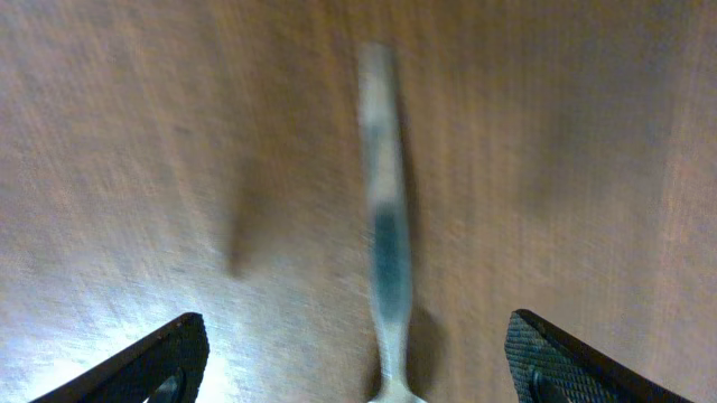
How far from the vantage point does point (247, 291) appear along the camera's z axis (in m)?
0.11

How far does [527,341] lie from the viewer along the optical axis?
0.281 ft

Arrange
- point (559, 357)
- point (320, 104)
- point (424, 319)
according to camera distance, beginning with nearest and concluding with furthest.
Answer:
point (559, 357)
point (320, 104)
point (424, 319)

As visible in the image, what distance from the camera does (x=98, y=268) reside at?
103 millimetres

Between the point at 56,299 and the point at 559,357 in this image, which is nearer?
the point at 559,357

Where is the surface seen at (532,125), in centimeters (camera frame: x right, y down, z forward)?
(5.3, -2.4, 11.1)

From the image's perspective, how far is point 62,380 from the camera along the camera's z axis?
0.11m

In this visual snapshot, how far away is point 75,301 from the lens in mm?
105

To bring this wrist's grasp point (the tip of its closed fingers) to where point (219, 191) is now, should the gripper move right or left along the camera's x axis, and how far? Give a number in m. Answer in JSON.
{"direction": "left", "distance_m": 0.039}

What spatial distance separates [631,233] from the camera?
12.9 cm

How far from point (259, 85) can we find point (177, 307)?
0.07 meters

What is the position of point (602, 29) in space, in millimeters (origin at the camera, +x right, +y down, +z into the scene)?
(71, -51, 105)

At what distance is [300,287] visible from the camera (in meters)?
0.12

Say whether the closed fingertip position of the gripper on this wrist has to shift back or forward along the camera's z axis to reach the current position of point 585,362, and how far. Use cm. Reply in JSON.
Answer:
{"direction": "back", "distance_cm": 3.0}

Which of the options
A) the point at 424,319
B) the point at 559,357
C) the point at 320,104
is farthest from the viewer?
the point at 424,319

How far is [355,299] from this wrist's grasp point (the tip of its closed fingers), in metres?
0.02

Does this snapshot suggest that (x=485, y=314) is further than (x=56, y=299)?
Yes

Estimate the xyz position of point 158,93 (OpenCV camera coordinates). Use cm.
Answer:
(-5.1, -2.8, 9.2)

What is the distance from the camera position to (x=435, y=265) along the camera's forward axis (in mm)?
120

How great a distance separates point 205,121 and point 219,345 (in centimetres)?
7.0

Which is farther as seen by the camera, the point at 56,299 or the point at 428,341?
the point at 428,341

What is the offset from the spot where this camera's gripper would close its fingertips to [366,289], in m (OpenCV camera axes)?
(0.003, -0.005, 0.024)

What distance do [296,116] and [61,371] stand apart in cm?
10.6

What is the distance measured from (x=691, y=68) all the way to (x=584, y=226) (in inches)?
2.29

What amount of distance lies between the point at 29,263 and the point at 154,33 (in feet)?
0.24

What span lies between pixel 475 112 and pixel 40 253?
0.13 metres

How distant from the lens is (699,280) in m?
0.14
